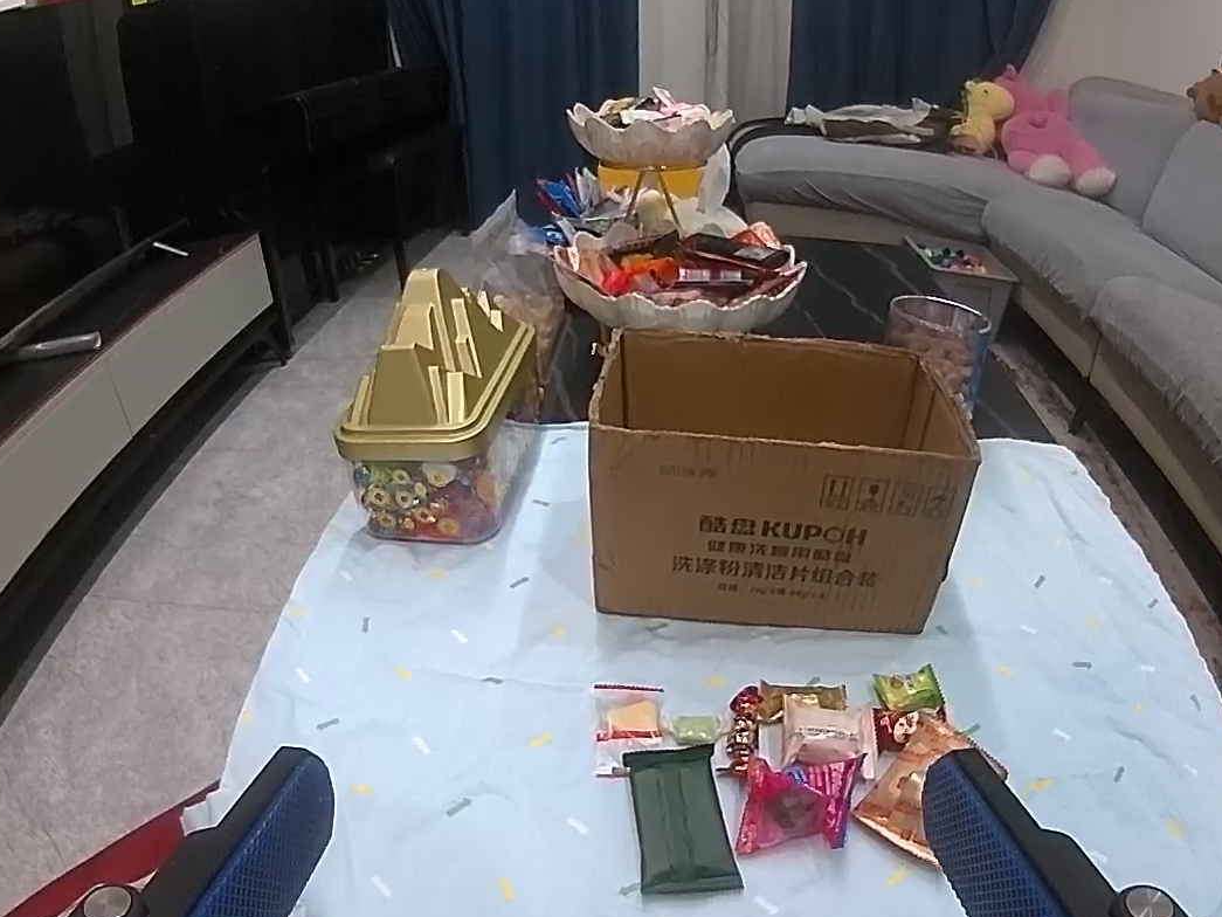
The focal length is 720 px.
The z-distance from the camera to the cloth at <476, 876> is 35.6 centimetres.
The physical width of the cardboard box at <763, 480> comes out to 22.9 centimetres.
